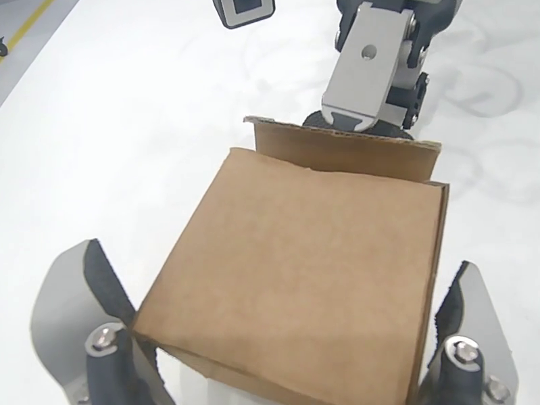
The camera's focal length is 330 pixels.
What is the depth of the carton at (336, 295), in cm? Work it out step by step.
True size: about 8.5 cm
Endpoints: (164, 265), (429, 312)
Apparent size = sqrt((429 - 164)^2 + (312 - 265)^2) = 269 px
Distance = focal length * true size / apparent size = 330 * 8.5 / 269 = 10.4 cm
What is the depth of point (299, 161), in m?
0.125
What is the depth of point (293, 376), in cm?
8.6
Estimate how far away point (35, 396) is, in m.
0.162
